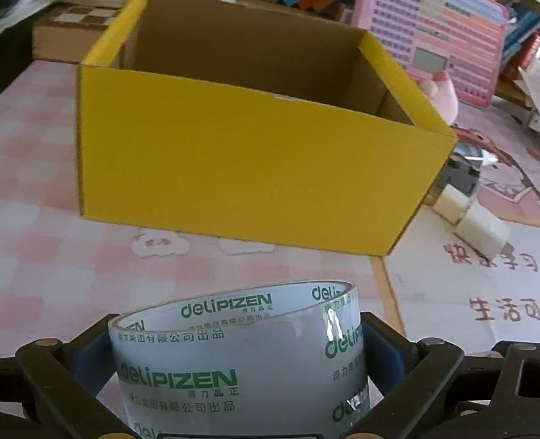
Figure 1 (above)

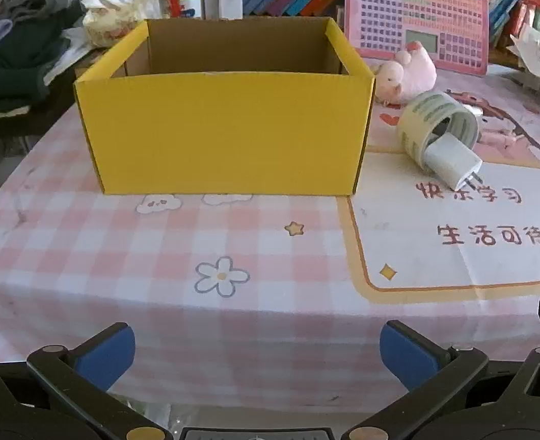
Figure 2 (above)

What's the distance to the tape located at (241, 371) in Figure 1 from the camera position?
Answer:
9.4 cm
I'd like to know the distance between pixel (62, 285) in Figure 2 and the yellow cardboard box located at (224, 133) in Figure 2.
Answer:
18.0 cm
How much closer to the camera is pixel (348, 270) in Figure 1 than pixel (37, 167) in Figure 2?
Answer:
6.5 cm
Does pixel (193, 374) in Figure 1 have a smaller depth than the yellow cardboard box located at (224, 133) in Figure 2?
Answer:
Yes
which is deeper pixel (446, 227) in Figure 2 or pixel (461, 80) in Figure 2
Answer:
Pixel (461, 80) in Figure 2
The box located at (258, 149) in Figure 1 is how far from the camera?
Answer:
25.4 cm
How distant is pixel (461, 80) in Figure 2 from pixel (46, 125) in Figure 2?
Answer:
73.6 cm
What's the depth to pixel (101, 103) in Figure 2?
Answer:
27.9 cm
